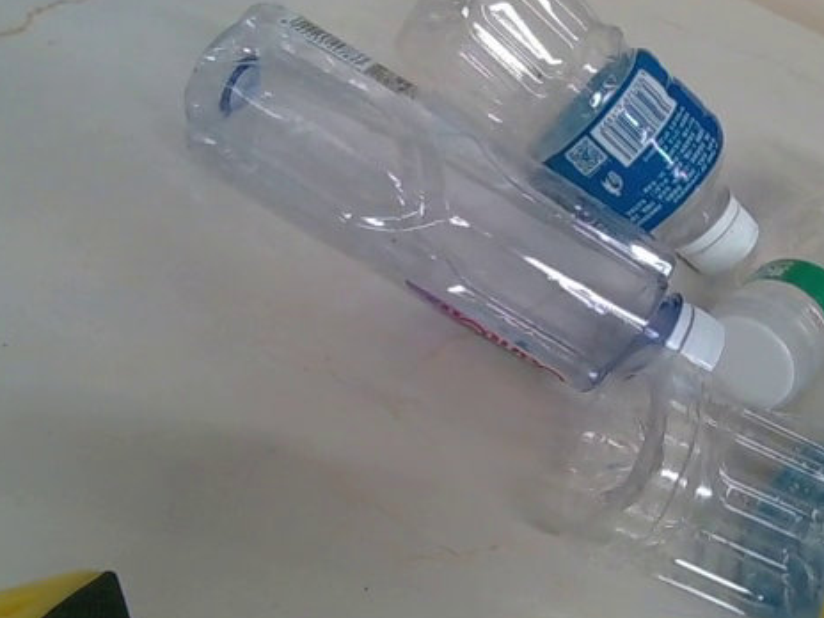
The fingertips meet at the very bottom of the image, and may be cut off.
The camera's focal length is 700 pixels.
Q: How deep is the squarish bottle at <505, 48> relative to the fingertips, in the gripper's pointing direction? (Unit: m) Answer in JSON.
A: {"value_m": 0.192}
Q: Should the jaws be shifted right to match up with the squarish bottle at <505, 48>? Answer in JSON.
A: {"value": true}
